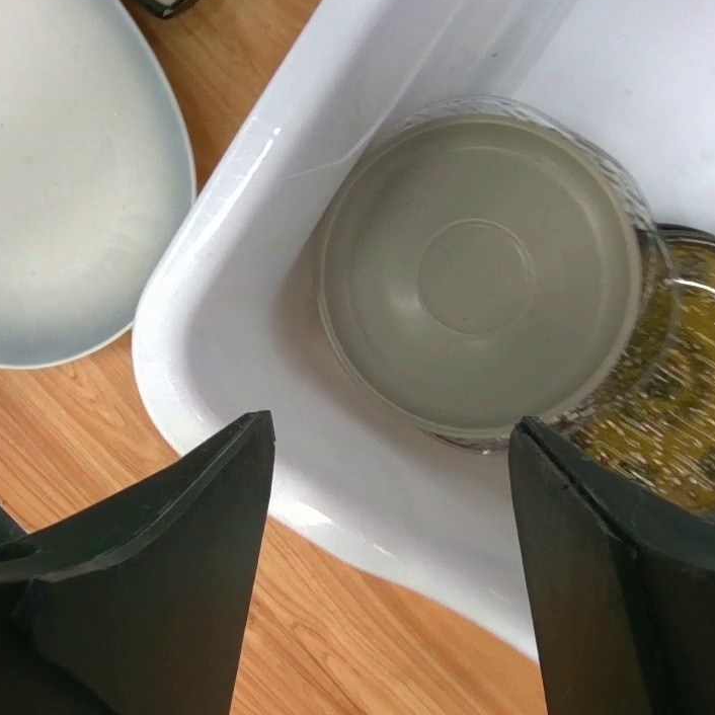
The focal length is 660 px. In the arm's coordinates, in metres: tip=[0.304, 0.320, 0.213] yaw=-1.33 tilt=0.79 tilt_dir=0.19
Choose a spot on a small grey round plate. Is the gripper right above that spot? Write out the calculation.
Small grey round plate: pixel (481, 265)
Going straight down, the gripper lands at: (375, 357)
Gap right in the picture ~ 0.048 m
Gap up in the picture ~ 0.041 m
Picture right, in the arm's axes = (cos(yaw), sin(yaw)) = (cos(-1.33), sin(-1.33)) = (0.238, -0.971)
Picture up, in the arm's axes = (-sin(yaw), cos(yaw)) = (0.971, 0.238)
Move = gap right * picture right + gap up * picture up = 0.048 * (0.238, -0.971) + 0.041 * (0.971, 0.238) = (0.051, -0.037) m
Target = tip + move = (0.304, 0.320) + (0.051, -0.037) = (0.355, 0.283) m
Length of the move = sqrt(0.051**2 + (-0.037)**2) = 0.063 m
Lined up (within 0.02 m)? 0.063 >= 0.02, so no
